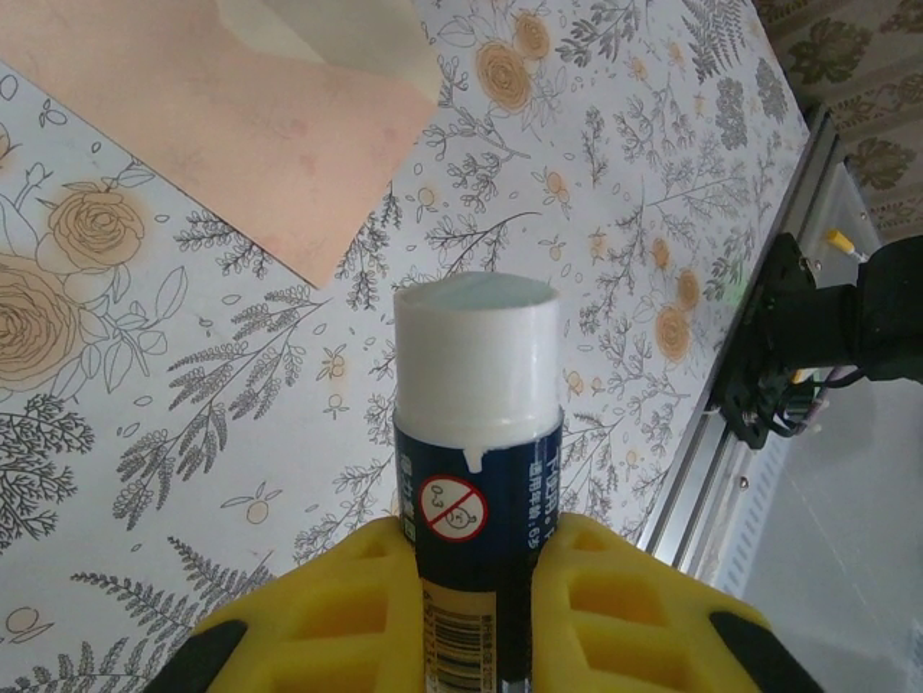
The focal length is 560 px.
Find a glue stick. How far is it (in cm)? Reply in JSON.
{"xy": [479, 419], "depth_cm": 7.1}
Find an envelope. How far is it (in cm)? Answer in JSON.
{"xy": [280, 109], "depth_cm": 22.9}
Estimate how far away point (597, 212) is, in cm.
35.2
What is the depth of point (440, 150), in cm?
28.1
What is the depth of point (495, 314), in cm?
6.8
